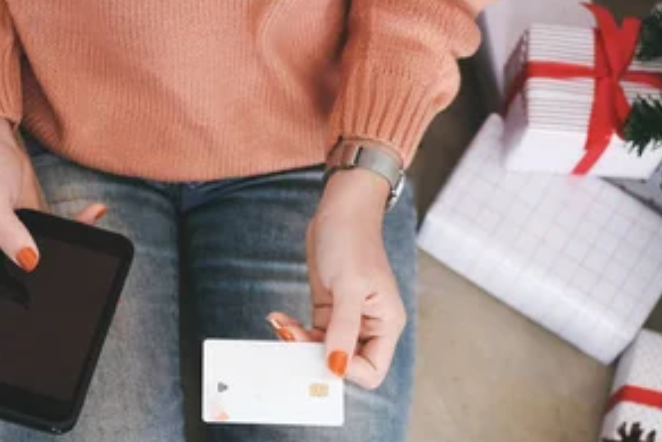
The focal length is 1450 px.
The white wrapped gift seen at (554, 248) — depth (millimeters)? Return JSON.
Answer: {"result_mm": 1160}
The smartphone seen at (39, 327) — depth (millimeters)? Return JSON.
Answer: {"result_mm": 875}
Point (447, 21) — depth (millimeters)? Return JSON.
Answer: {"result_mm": 925}
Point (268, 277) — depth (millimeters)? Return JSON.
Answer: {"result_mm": 988}
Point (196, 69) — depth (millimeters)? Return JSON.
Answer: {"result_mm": 913}
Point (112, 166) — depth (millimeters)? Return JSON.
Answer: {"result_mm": 973}
